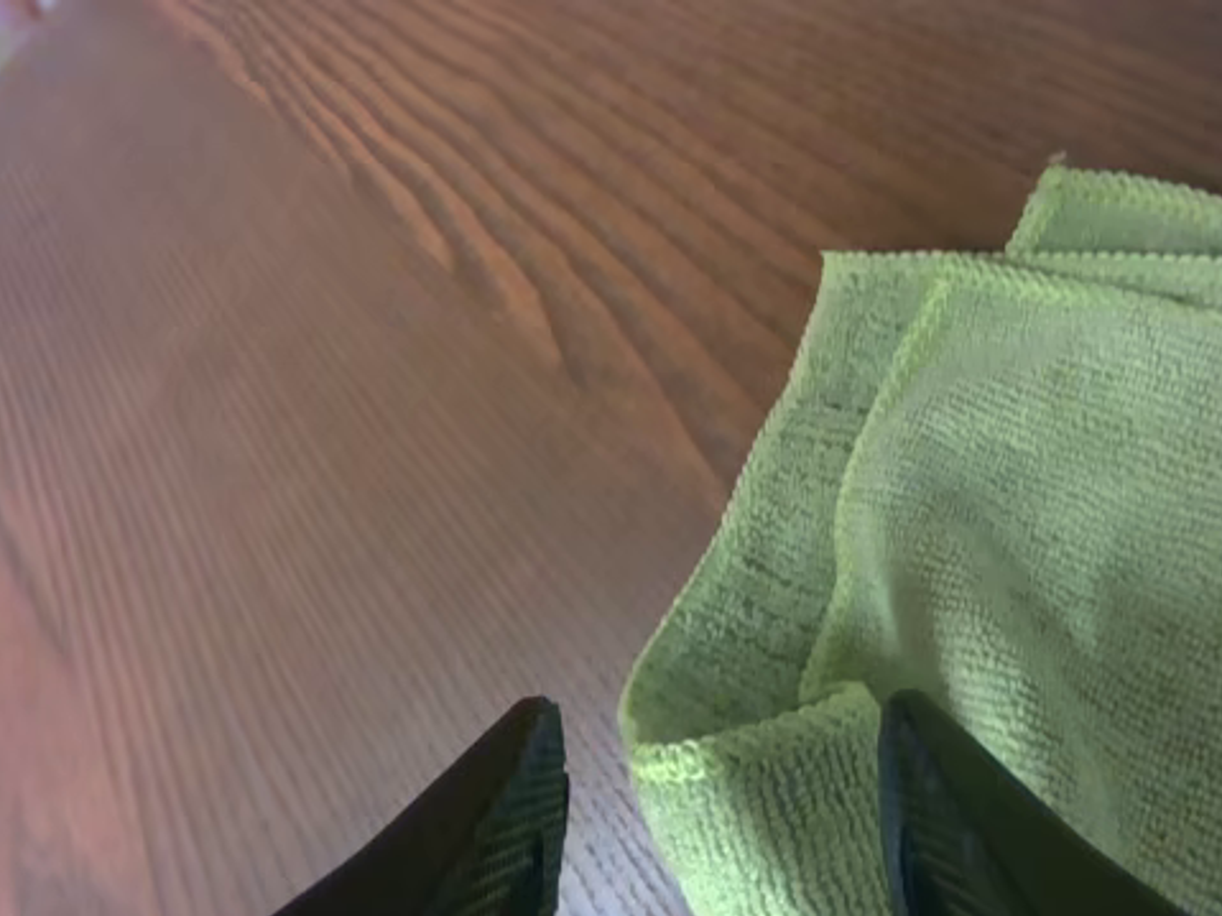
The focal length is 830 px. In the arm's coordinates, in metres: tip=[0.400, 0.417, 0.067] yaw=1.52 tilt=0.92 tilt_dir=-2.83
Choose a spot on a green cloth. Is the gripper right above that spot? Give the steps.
Green cloth: pixel (1131, 511)
Where the gripper would land: (796, 772)
Error right in the picture ≈ 0.052 m
Error up in the picture ≈ 0.043 m
Picture right, in the arm's axes = (cos(yaw), sin(yaw)) = (cos(1.52), sin(1.52)) = (0.051, 0.999)
Picture up, in the arm's axes = (-sin(yaw), cos(yaw)) = (-0.999, 0.051)
Move = error right × picture right + error up × picture up = 0.052 × (0.051, 0.999) + 0.043 × (-0.999, 0.051) = (-0.040, 0.054) m
New position = tip + move = (0.400, 0.417) + (-0.040, 0.054) = (0.360, 0.471) m
Length of the move = √((-0.040)² + 0.054²) = 0.067 m
Lined up (within 0.02 m)? 0.067 ≥ 0.02, so no
